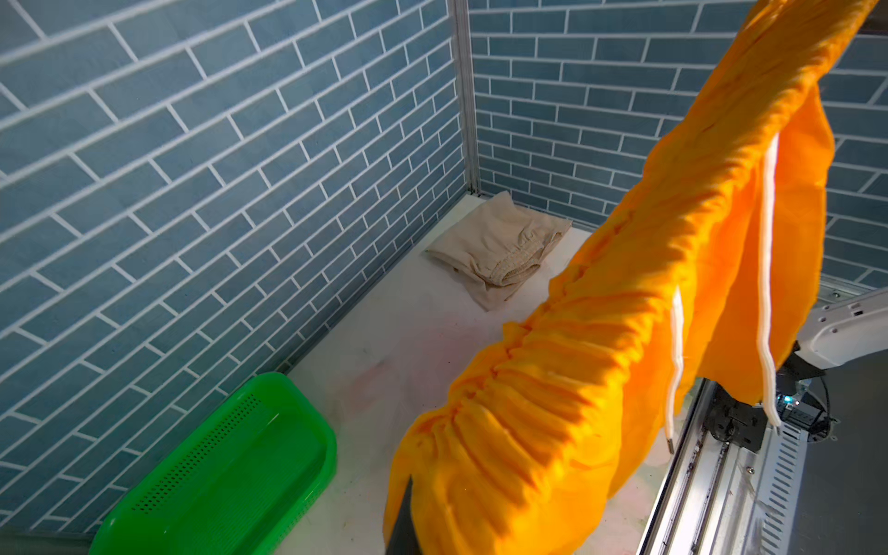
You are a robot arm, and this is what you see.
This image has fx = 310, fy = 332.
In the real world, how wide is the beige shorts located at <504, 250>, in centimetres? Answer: 27.3
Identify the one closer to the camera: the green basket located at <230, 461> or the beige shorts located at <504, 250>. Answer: green basket
